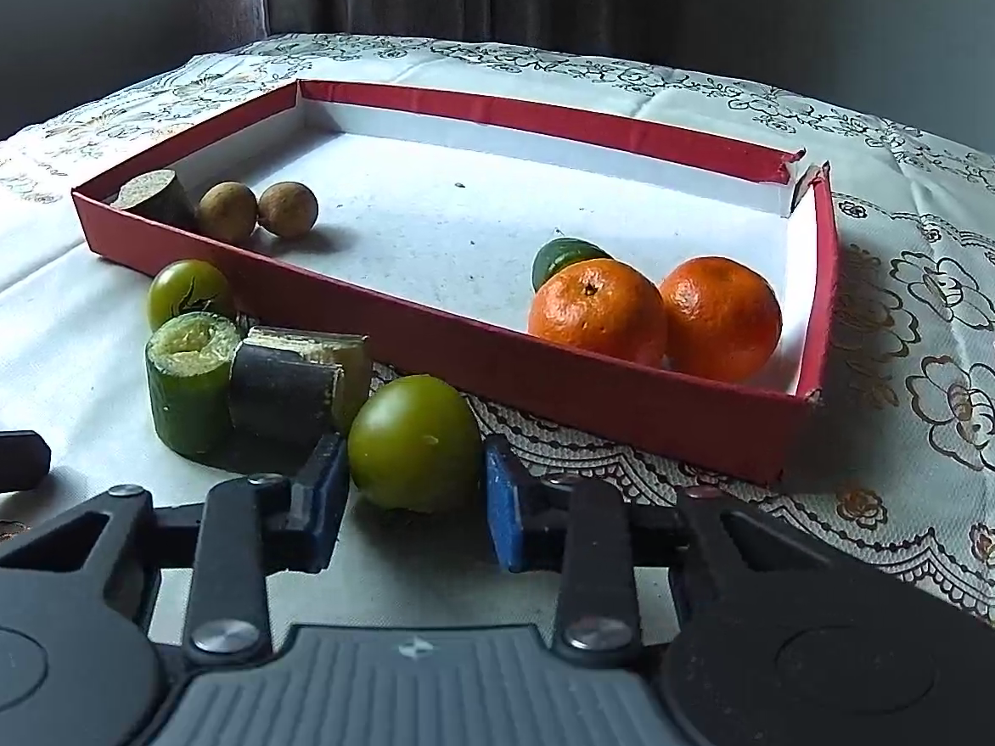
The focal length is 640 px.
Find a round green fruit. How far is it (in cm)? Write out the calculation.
Pixel: (414, 440)
Edge pixels: (415, 375), (415, 512)
Span in the image = 512 - 375 = 137 px
Physical span ≈ 3.0 cm
Distance = focal length × physical span / span in the image = 640 × 3.0 / 137 = 14.0 cm
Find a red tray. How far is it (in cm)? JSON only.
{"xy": [590, 390], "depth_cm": 17.0}
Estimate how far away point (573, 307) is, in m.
0.181
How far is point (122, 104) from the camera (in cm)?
54.0
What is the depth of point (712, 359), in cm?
17.9
